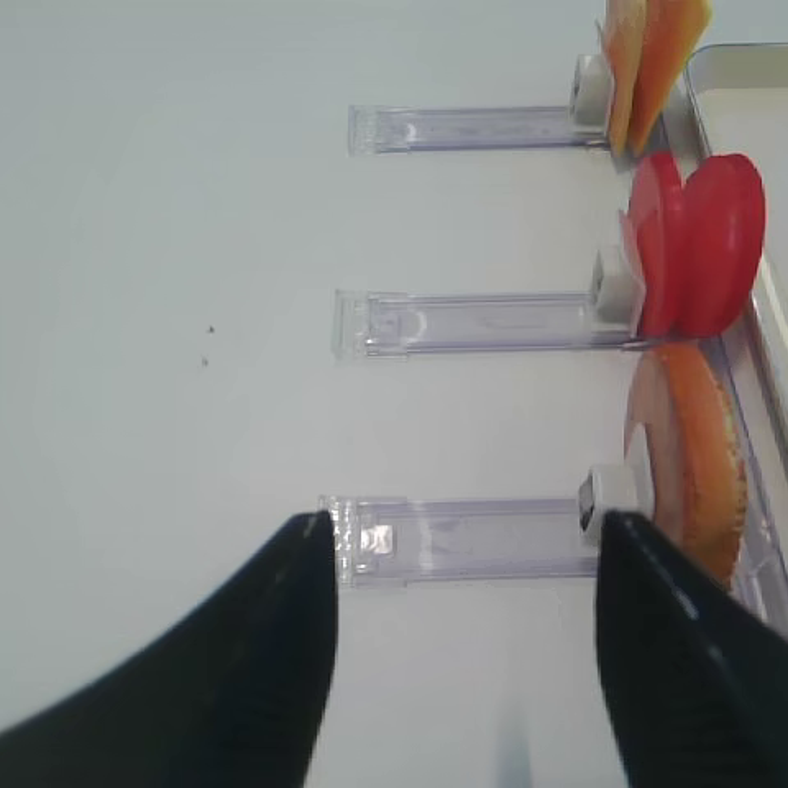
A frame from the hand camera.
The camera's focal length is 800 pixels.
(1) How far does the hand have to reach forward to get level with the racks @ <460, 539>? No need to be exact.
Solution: around 0.18 meters
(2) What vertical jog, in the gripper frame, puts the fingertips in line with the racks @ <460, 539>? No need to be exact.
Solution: down 0.12 meters
